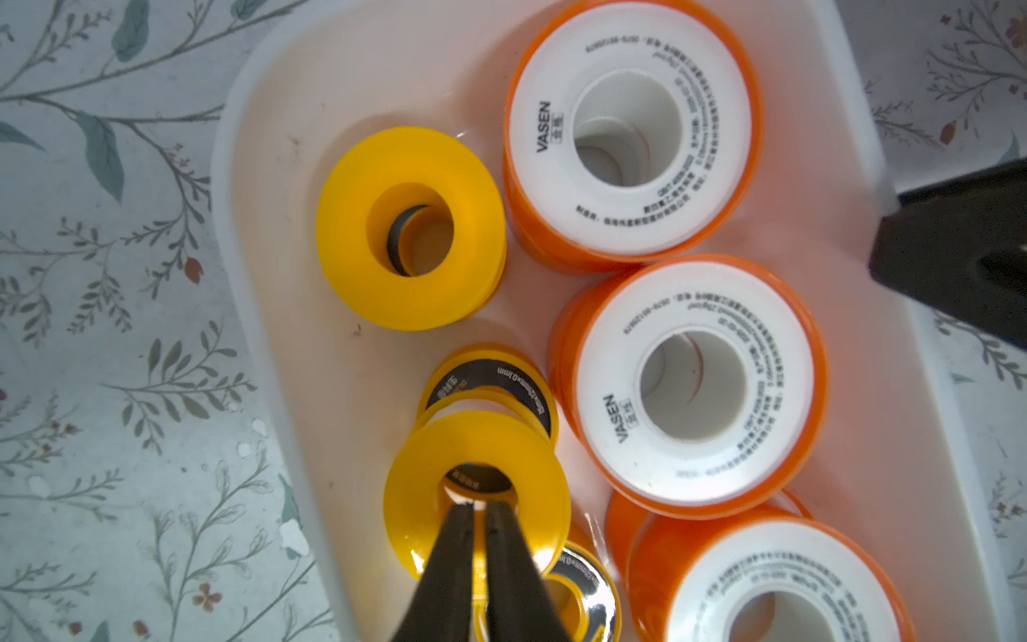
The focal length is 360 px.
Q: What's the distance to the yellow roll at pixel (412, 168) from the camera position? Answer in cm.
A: 10.8 centimetres
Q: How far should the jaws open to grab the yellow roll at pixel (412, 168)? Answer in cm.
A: 5.6 centimetres
